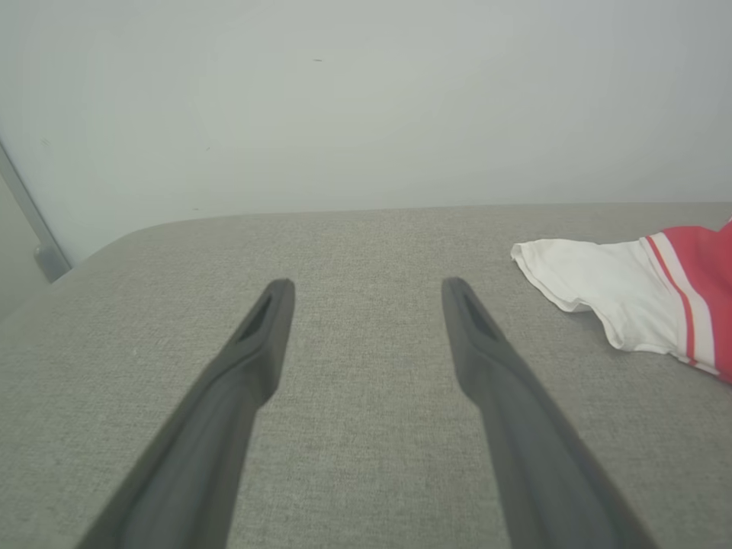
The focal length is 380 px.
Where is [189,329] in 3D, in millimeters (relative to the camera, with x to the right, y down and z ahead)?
(-137, 43, 293)

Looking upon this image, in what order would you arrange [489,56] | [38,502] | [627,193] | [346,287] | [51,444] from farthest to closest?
[627,193]
[489,56]
[346,287]
[51,444]
[38,502]

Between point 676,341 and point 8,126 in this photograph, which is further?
point 8,126

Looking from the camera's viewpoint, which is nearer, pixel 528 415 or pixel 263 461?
pixel 528 415

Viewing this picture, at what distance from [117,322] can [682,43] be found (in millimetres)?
765

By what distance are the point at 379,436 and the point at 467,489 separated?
0.166 ft

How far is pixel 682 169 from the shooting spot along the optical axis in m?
0.571

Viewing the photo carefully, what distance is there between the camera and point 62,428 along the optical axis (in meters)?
0.233

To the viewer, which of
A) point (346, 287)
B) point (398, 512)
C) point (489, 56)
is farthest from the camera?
point (489, 56)

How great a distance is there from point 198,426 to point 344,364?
0.604 ft

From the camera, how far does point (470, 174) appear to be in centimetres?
61.5

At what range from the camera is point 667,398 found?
0.652 feet

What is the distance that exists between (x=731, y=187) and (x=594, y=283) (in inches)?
22.25

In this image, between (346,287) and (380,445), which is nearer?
(380,445)

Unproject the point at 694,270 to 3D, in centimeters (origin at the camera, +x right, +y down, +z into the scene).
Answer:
(24.6, -0.3, 26.3)

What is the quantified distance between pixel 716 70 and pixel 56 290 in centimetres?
89.5

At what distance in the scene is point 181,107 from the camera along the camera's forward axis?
1.985ft

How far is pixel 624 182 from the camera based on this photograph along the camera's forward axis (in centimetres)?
59.4

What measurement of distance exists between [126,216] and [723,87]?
1.042 metres

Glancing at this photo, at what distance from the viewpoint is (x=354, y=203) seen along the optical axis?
2.183 ft

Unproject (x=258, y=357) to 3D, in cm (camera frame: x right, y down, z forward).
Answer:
(-2.3, 1.7, 7.9)

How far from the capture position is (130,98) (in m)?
0.606

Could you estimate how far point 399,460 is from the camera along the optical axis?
19.1 cm
